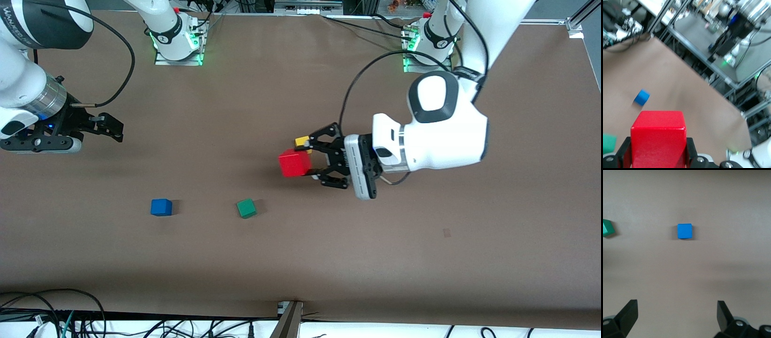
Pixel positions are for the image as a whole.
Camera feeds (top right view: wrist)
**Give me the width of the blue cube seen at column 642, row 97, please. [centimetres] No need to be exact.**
About 5cm, judging by the image.

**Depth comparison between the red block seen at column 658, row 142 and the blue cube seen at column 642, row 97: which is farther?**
The blue cube lies farther out.

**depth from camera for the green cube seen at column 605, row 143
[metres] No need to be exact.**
I'd estimate 0.50m.

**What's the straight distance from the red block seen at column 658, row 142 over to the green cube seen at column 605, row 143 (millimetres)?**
Roughly 424mm.

